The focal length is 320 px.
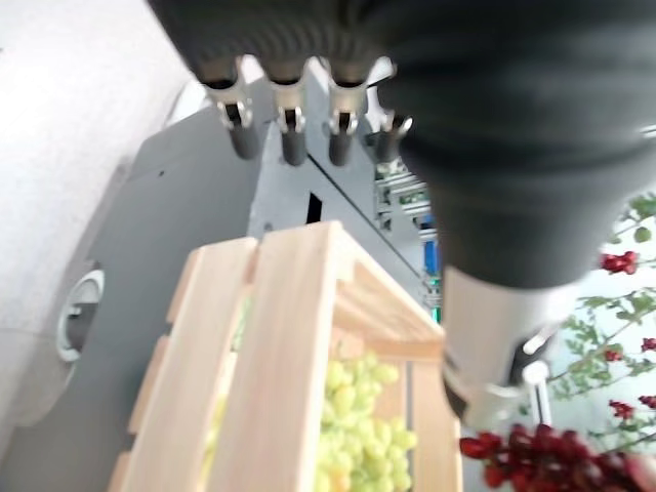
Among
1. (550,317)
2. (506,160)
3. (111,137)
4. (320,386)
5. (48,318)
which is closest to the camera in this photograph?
(506,160)

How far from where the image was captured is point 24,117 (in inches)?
21.06

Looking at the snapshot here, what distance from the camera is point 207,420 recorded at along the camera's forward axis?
0.562 ft

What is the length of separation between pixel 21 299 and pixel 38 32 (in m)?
0.49

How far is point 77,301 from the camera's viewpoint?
0.49 meters

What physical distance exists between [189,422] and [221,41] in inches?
7.10

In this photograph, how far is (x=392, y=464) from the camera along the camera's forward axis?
32.3 centimetres

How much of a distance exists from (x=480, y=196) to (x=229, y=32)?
6.3 centimetres

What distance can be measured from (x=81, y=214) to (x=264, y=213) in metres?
0.45

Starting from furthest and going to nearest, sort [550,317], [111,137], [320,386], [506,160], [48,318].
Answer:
1. [111,137]
2. [48,318]
3. [320,386]
4. [550,317]
5. [506,160]

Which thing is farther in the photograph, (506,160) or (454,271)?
(454,271)

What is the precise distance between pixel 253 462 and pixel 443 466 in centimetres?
32.7

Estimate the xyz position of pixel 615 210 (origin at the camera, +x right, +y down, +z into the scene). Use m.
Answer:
(0.055, -0.010, 0.063)

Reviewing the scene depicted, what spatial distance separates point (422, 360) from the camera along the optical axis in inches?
17.51

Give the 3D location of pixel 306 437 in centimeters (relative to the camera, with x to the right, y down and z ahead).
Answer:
(-1.2, 7.7, 14.2)

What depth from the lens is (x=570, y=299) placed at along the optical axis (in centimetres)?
8.5

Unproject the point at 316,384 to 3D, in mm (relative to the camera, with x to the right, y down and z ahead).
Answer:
(-9, 58, 153)

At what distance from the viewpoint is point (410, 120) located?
0.07 meters

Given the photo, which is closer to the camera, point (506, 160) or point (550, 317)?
point (506, 160)

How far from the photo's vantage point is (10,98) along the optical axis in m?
0.52

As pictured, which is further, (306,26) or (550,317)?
(550,317)

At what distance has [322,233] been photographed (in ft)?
0.61

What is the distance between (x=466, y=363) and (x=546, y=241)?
0.208ft
